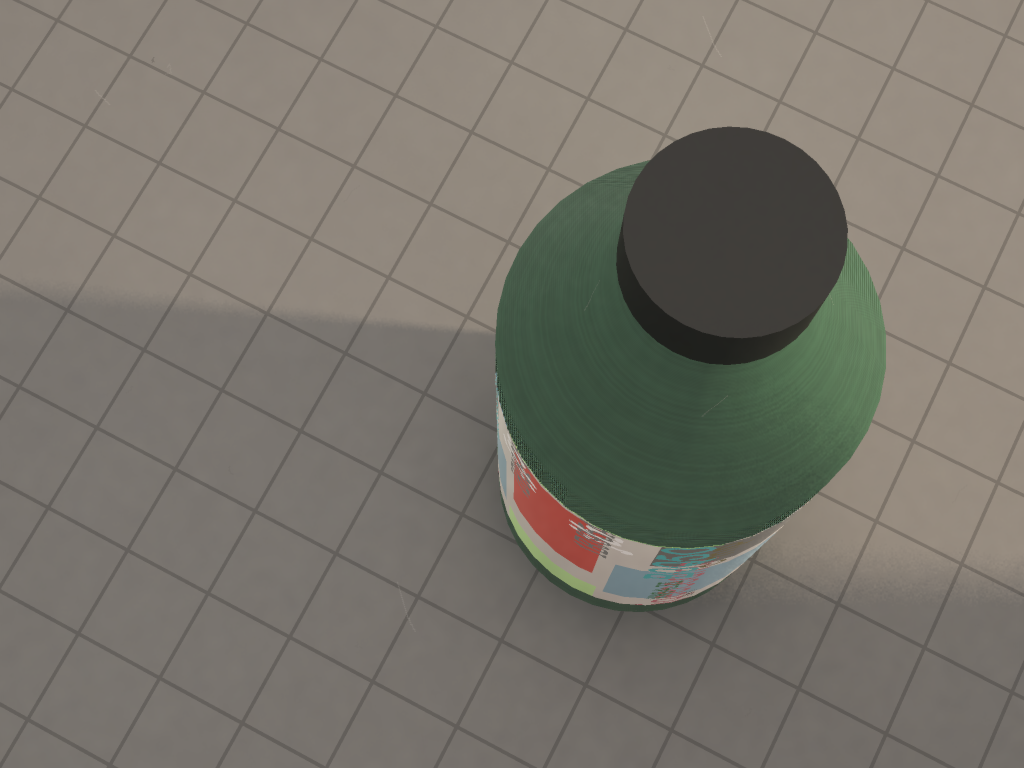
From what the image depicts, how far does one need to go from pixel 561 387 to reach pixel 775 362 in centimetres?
3.5

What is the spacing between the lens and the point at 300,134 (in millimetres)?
383

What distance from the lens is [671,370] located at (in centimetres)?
21.7

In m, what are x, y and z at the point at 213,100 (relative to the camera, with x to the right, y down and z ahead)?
(-0.076, -0.073, 0.385)

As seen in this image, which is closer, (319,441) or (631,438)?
(631,438)

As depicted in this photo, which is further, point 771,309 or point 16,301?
point 16,301

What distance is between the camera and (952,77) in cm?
38.8

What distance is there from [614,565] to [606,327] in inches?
3.09

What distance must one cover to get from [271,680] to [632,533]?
0.429 ft

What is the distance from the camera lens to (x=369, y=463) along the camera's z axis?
36.1 centimetres

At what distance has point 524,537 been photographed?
0.33m

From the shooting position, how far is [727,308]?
0.20 m

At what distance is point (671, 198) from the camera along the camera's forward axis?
202 millimetres

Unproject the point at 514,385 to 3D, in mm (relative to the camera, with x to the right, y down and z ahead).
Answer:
(0, 0, 244)

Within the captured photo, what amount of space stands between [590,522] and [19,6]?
23.1 cm

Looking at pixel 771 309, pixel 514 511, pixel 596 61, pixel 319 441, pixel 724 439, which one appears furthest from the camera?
pixel 596 61

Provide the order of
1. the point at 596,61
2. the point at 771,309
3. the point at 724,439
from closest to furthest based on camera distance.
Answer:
the point at 771,309 → the point at 724,439 → the point at 596,61

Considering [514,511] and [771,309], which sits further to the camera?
[514,511]

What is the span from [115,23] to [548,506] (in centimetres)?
19.9

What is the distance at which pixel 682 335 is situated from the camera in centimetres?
20.1

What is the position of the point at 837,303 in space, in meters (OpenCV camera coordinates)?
(0.049, -0.012, 0.228)

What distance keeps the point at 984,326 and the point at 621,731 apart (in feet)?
0.44

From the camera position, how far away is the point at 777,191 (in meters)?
0.20
